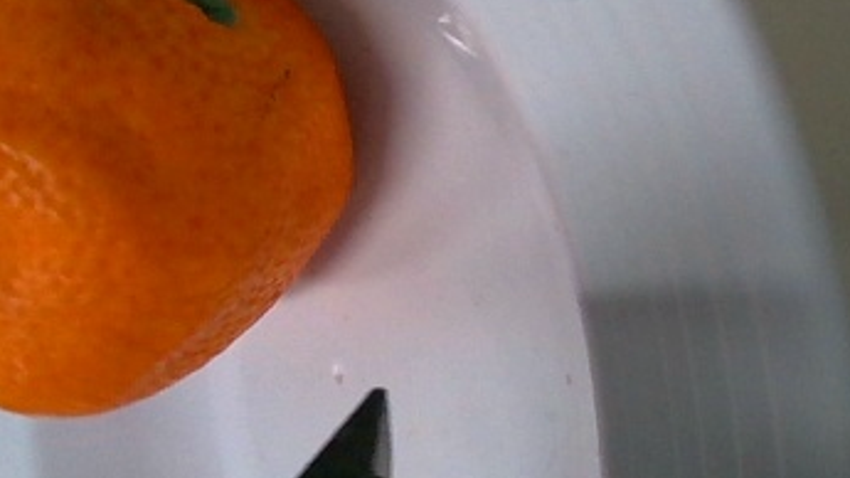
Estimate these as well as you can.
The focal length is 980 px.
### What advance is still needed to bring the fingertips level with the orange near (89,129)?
37 mm

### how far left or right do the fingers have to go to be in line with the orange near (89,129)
57 mm to the left

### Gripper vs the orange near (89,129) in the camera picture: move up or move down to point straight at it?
up

